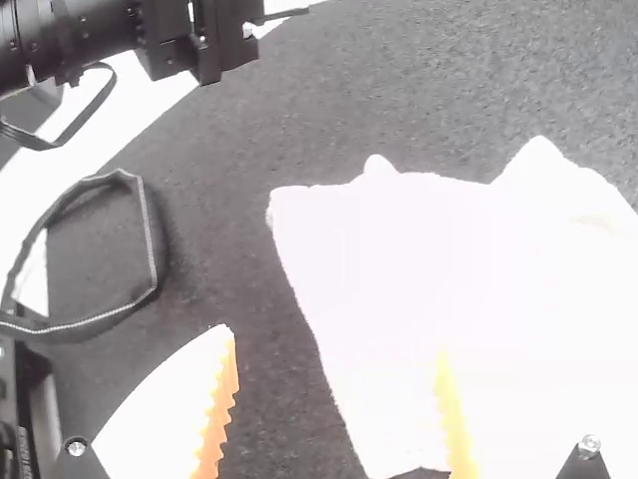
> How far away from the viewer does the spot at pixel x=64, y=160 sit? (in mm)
Approx. 504 millimetres.
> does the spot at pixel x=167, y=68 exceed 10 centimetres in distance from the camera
Yes.
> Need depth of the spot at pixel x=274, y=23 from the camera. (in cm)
Approx. 42.3 centimetres.
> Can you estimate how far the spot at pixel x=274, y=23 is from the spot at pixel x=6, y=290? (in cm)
Approx. 36.3 centimetres.
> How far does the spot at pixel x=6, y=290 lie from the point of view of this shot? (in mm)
Approx. 463 millimetres.
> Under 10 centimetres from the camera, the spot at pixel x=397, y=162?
No.
